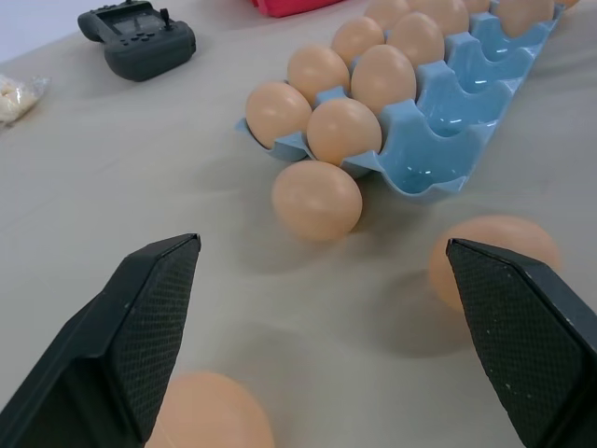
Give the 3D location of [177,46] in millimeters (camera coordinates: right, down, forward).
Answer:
(-132, -196, 398)

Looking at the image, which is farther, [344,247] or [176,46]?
[176,46]

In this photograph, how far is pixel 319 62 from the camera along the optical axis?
23.6 cm

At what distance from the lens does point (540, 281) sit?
7.0 cm

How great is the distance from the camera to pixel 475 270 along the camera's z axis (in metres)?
0.09

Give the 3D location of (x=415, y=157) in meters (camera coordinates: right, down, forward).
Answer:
(0.065, -0.038, 0.205)

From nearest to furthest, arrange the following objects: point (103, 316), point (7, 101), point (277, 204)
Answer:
1. point (103, 316)
2. point (277, 204)
3. point (7, 101)

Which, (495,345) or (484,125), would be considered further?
(484,125)

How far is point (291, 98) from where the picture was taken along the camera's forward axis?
21.9cm

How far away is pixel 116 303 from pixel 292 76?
0.699ft

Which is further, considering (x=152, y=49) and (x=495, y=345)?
(x=152, y=49)

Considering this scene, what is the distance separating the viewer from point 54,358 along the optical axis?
5.6 cm

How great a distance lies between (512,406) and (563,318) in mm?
23

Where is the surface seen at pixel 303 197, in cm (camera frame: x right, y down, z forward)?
(0.2, -1.3, 17.0)

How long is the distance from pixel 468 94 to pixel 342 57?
0.09 m

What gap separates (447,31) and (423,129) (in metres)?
0.12

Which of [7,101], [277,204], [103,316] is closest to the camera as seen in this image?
[103,316]

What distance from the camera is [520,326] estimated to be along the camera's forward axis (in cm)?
7.1

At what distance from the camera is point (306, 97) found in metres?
0.24

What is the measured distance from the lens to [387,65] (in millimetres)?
221

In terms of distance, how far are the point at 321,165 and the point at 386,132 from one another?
0.05 metres

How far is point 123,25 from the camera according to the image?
1.343ft

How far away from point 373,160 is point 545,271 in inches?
4.85
